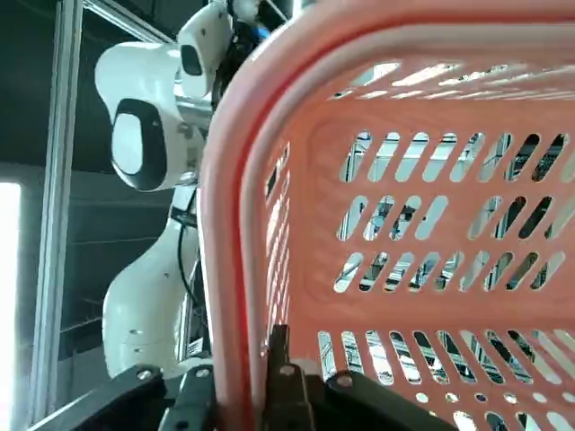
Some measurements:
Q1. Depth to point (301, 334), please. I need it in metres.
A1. Around 0.241 metres.

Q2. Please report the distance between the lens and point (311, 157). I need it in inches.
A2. Around 8.8 inches.

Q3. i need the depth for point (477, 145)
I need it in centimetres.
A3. Around 22.0 centimetres.

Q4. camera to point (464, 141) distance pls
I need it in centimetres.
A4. Around 22.0 centimetres.

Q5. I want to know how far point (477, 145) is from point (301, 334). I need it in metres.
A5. Around 0.171 metres.

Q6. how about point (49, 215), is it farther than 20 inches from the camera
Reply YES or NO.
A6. YES.

